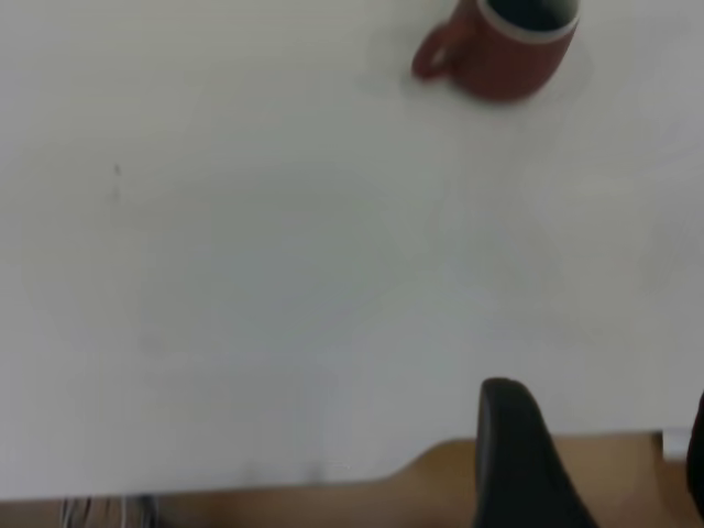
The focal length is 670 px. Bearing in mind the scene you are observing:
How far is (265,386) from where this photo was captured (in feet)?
1.511

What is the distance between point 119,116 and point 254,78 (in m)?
0.106

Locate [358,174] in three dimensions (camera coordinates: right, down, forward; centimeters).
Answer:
(-0.1, -7.5, 51.3)

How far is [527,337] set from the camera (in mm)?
489

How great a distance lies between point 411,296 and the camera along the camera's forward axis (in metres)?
0.489

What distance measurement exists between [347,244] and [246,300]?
3.29 inches

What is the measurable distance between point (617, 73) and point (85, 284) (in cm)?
44.9

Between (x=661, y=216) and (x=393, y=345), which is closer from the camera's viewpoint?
(x=393, y=345)

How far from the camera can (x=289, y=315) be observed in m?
0.476

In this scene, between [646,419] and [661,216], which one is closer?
[646,419]

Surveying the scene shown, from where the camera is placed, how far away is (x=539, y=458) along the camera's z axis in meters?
0.095

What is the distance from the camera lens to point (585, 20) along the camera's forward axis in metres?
0.576

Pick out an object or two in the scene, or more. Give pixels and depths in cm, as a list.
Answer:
- cup (506,62): 48.0 cm

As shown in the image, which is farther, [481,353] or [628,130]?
[628,130]

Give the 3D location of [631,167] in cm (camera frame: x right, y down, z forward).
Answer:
(21.6, -8.3, 53.8)

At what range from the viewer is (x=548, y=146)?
0.537m

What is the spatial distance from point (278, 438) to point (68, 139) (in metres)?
0.267

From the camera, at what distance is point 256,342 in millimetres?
468
